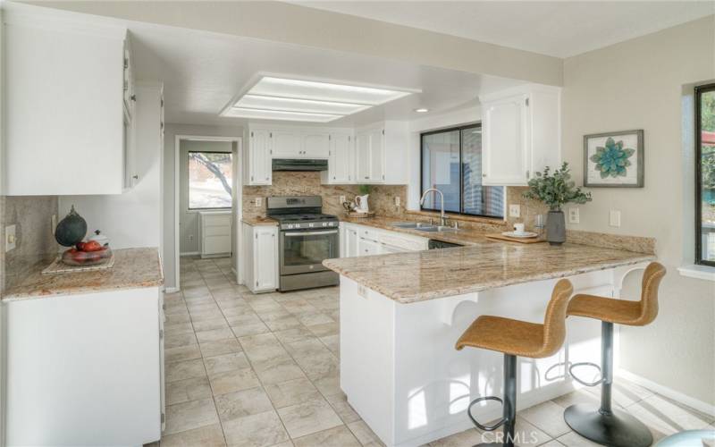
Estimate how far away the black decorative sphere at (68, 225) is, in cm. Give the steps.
Endpoints: (82, 217), (58, 244)
Actual size ~ 21.8 cm
Size in the image = sqrt((82 - 58)**2 + (244 - 217)**2) = 36 px
Focal length ~ 430 px
Distance from the camera = focal length * actual size / size in the image = 430 * 21.8 / 36 = 260.4 cm
